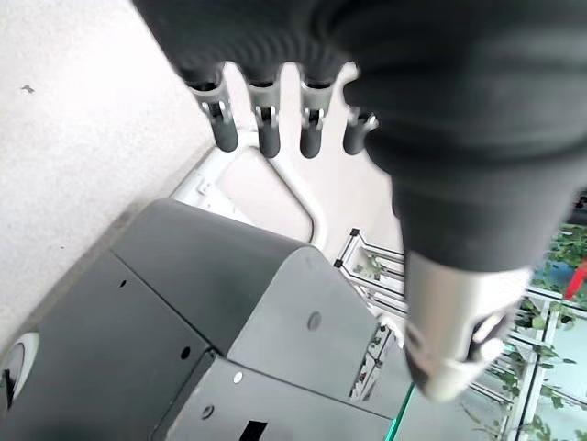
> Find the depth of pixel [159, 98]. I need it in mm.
607
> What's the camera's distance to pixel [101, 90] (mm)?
528
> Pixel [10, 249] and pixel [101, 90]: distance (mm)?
317
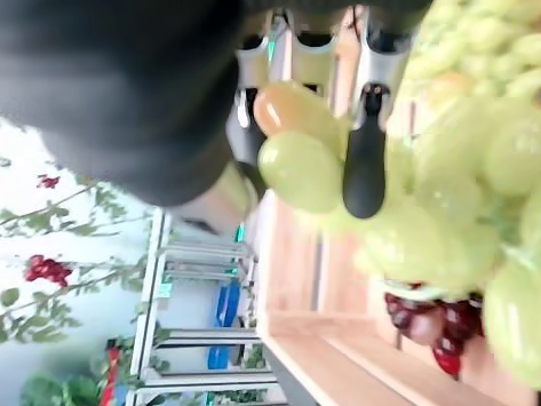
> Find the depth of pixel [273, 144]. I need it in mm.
112
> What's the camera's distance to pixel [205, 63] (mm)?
59
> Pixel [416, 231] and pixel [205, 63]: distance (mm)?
99
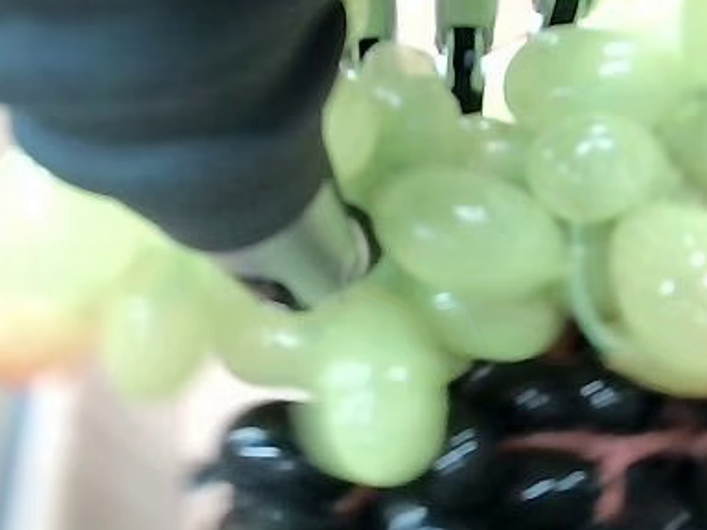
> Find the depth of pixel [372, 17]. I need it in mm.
150
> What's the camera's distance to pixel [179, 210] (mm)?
65
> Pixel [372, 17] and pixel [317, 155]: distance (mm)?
95
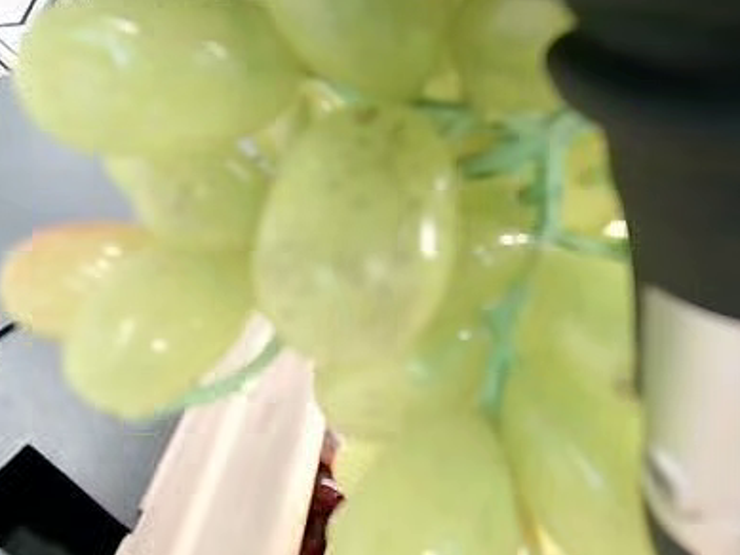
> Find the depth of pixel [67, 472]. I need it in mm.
283
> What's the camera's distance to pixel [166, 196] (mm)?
90
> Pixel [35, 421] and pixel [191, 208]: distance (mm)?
247
